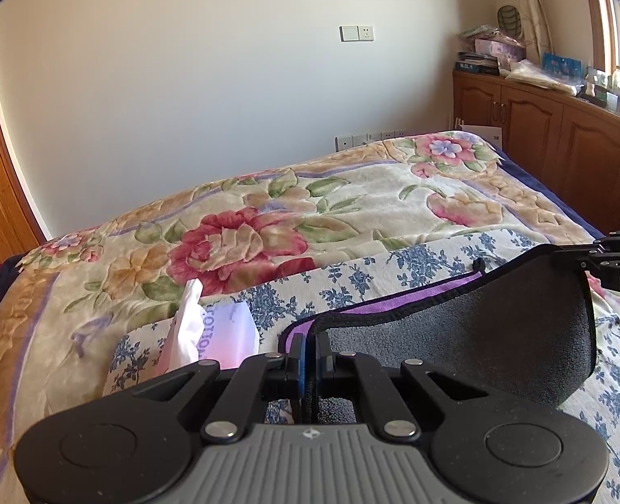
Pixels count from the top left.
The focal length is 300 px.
<question>Locate the wooden cabinet and estimate the distance from the camera (centimetres). If it isn't there, say None.</question>
<answer>(554, 130), 85.6 centimeters</answer>
<question>Find any towel. Give the pixel, then the depth in centimetres. If it isn't there, say None.</question>
<answer>(493, 334), 18.9 centimeters</answer>
<question>dist the spot at (354, 157) to the spot at (300, 49) (centimetres)? Number only.</question>
<answer>83.3</answer>
<question>Range to the white tissue pack (centimetres)? Number only. If it isn't there, say None.</question>
<answer>26.6</answer>
